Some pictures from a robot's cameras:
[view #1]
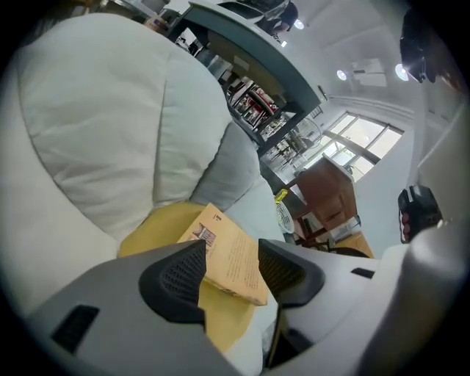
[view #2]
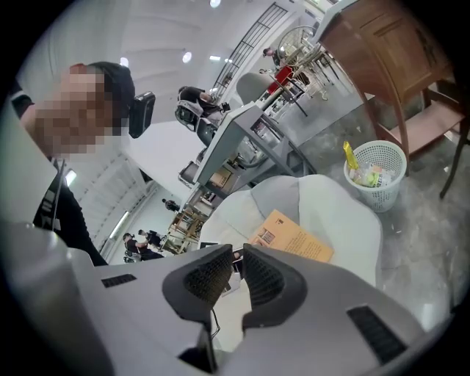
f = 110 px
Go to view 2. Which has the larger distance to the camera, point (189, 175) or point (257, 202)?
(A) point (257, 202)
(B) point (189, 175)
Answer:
(B)
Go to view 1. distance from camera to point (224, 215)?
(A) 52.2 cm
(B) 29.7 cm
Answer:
(B)
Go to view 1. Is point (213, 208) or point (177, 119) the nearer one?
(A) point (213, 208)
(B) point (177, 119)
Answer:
(B)
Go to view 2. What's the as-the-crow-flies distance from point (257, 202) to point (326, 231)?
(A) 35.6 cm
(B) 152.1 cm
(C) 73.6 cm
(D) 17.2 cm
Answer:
(A)
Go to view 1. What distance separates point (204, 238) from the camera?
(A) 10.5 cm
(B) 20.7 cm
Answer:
(B)
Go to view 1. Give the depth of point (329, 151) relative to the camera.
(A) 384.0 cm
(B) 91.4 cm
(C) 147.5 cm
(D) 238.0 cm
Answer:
(A)
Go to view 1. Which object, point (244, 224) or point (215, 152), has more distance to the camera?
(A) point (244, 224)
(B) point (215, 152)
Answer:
(A)
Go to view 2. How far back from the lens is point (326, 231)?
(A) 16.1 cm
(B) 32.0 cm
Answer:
(B)
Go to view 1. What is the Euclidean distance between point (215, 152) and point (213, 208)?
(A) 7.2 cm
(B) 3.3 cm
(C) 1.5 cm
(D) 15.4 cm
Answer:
(D)
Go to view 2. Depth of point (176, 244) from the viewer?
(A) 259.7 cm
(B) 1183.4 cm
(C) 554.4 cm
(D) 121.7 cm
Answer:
(A)
